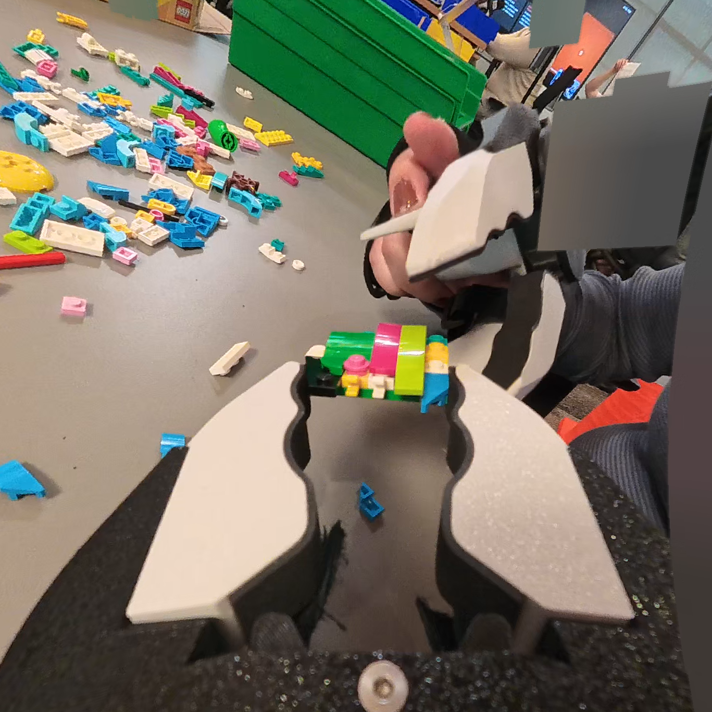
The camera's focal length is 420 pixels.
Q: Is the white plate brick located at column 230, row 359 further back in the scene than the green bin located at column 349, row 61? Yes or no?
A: no
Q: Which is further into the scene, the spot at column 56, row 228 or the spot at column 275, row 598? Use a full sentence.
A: Given the spot at column 56, row 228 and the spot at column 275, row 598, the farther one from the lens is the spot at column 56, row 228.
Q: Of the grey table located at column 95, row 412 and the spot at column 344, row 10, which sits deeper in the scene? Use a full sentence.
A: Of the grey table located at column 95, row 412 and the spot at column 344, row 10, the more distant from the viewpoint is the spot at column 344, row 10.
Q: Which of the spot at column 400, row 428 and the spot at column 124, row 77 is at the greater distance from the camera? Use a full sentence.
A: When the spot at column 400, row 428 and the spot at column 124, row 77 are compared by camera distance, the farther is the spot at column 124, row 77.
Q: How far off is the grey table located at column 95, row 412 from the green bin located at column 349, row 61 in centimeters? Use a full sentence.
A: The direct distance between the green bin located at column 349, row 61 and the grey table located at column 95, row 412 works out to 50 centimeters.
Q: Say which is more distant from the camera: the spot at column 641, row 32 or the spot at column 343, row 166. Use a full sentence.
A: In this photo, of the spot at column 641, row 32 and the spot at column 343, row 166, the more distant one is the spot at column 641, row 32.
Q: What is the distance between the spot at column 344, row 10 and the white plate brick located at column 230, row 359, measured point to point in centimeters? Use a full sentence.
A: The distance of the spot at column 344, row 10 from the white plate brick located at column 230, row 359 is about 46 centimeters.
